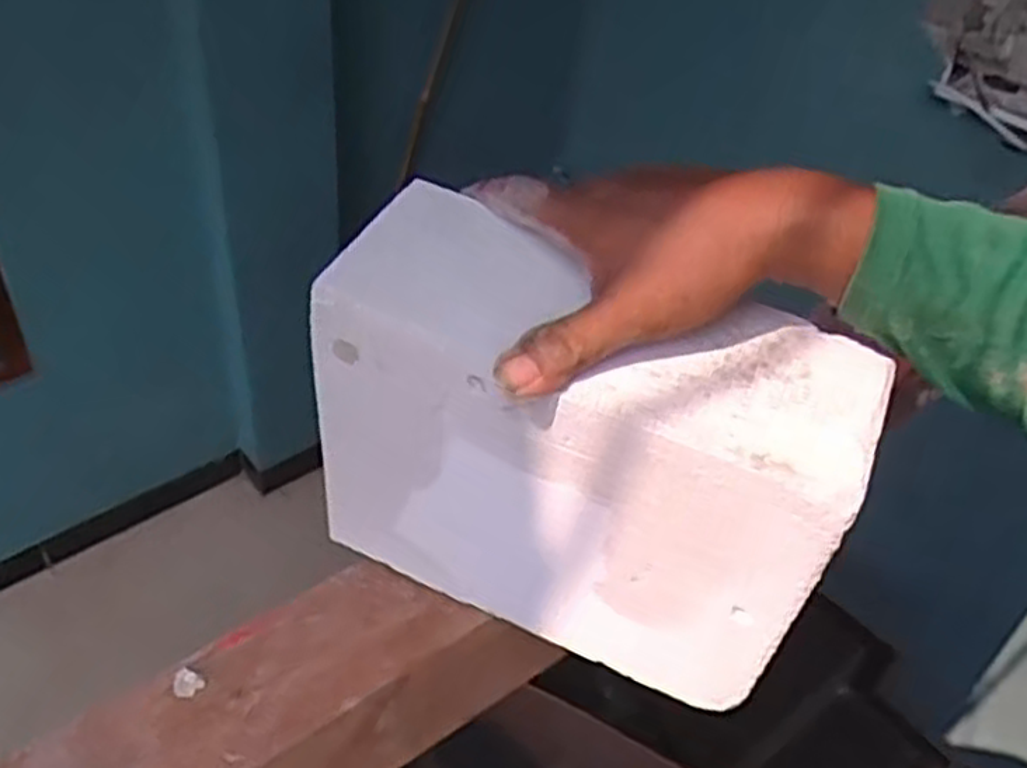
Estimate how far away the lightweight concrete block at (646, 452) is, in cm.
49.5
